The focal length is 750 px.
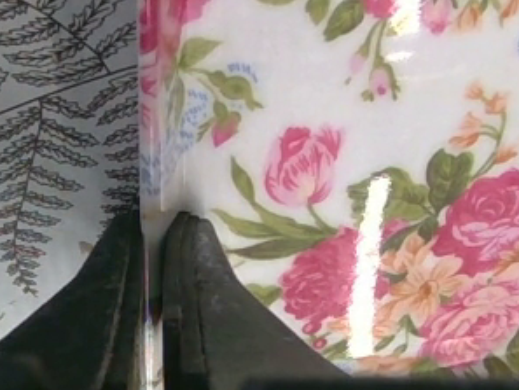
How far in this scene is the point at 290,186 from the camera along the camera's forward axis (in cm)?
15.3

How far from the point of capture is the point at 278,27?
0.13 meters

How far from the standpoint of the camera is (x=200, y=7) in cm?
12.5

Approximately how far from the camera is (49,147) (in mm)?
134

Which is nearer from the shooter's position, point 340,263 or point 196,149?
point 196,149

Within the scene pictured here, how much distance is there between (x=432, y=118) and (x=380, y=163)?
0.045 ft

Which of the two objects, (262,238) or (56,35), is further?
(262,238)

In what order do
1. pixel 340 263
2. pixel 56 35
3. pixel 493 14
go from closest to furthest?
pixel 56 35 → pixel 493 14 → pixel 340 263

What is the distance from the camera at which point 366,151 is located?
0.15 metres

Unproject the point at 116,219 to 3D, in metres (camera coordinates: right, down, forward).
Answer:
(-0.026, 0.004, 0.134)

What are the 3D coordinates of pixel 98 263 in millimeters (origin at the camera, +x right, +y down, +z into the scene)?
(-24, 10, 110)

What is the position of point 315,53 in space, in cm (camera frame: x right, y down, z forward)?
(1.0, -2.6, 13.7)

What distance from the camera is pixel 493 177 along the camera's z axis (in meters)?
0.17

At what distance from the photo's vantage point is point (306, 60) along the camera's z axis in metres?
0.14

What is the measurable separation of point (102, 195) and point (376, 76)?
5.7 cm

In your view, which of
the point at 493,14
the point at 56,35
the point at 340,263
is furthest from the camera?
the point at 340,263

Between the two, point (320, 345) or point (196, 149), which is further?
point (320, 345)

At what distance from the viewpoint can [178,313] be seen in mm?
94

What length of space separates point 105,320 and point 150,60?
5.3 centimetres

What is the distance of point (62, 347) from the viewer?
8.1cm

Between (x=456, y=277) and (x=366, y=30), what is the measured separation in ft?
0.24

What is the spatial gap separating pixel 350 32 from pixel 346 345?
84mm

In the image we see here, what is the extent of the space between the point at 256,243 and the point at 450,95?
0.161 feet
